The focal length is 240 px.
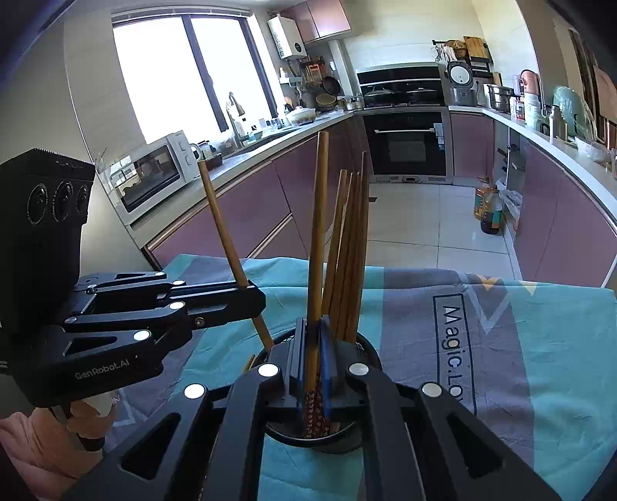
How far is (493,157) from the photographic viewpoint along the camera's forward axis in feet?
4.88

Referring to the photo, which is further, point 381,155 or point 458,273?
point 381,155

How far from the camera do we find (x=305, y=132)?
1.27 metres

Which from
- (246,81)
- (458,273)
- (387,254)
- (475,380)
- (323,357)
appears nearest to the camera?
(323,357)

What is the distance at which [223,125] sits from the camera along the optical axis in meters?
1.48

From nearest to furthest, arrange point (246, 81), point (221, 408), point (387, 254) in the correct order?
point (221, 408), point (387, 254), point (246, 81)

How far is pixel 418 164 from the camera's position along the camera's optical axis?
6.423 ft

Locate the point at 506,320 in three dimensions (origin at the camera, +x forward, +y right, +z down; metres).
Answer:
(0.198, 0.226, 0.062)

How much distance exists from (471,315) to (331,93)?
109.47 inches

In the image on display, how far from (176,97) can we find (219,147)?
518mm

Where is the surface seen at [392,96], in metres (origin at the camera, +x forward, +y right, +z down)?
(1.717, 0.780, -1.613)

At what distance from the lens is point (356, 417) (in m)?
0.06

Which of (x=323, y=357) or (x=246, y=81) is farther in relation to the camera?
(x=246, y=81)

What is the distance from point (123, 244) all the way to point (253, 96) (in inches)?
77.94

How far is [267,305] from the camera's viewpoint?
0.32 meters

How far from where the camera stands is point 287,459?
6.53 inches

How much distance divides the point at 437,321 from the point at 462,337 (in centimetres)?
3.6

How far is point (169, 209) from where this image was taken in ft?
2.18

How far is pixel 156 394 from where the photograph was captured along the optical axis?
244 mm

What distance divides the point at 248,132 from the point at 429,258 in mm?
1512

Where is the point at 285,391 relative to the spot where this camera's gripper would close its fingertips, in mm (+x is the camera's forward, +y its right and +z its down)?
(-59, -9, 4)

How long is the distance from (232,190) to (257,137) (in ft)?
3.16

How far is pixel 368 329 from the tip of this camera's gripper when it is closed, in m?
0.15

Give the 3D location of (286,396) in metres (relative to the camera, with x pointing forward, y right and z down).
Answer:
(0.067, -0.008, 0.041)

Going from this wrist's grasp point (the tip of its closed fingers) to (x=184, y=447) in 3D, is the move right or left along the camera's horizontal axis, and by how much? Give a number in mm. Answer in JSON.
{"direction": "left", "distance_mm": 33}

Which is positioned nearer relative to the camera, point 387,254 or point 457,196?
point 387,254

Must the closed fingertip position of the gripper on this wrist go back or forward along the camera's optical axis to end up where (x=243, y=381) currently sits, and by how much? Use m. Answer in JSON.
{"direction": "back", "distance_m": 0.058}
